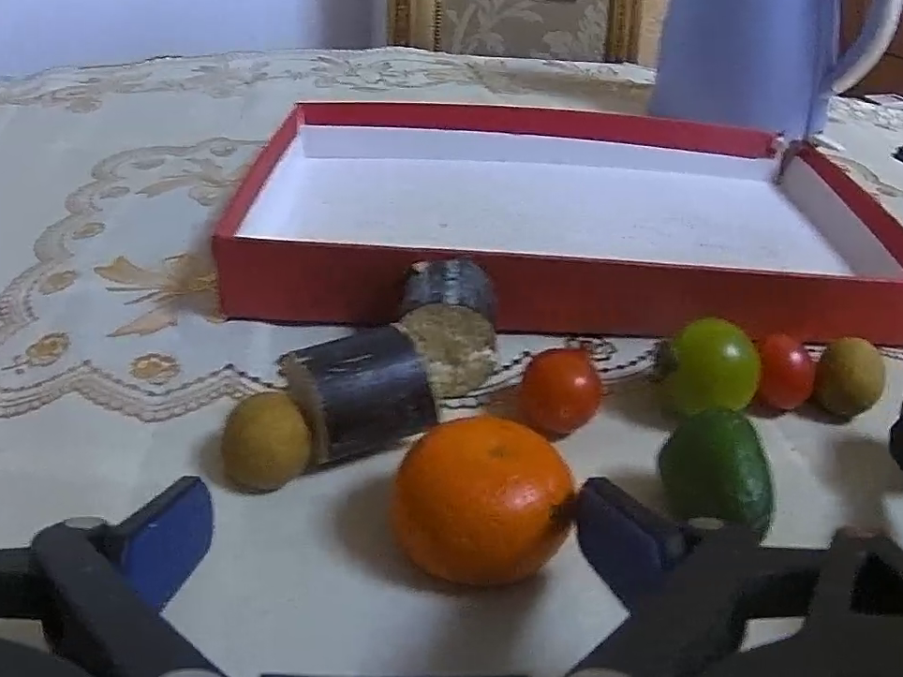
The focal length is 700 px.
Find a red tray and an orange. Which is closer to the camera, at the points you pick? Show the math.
Red tray: at (599, 222), depth ≈ 34.1 cm
Orange: at (480, 509), depth ≈ 14.9 cm
Depths: 14.9 < 34.1
Closer: orange
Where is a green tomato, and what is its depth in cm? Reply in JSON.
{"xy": [708, 365], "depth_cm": 20.2}
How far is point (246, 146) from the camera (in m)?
0.435
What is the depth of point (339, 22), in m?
0.981
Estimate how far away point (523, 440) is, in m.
0.162
